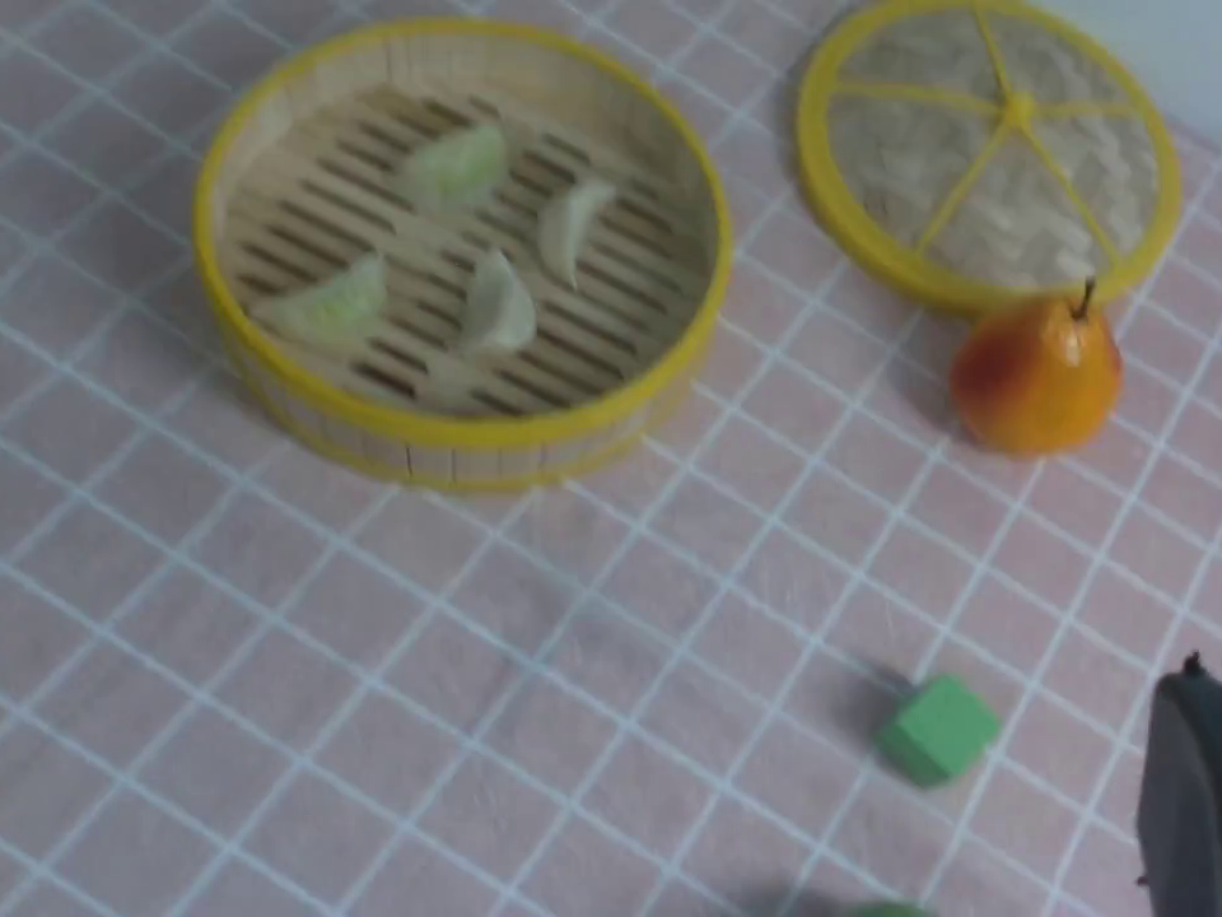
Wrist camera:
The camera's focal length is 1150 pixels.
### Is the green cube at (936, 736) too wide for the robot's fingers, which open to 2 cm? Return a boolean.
true

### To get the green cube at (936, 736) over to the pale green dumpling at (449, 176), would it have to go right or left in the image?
left

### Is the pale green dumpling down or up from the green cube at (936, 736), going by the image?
up

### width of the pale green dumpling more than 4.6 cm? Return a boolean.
false

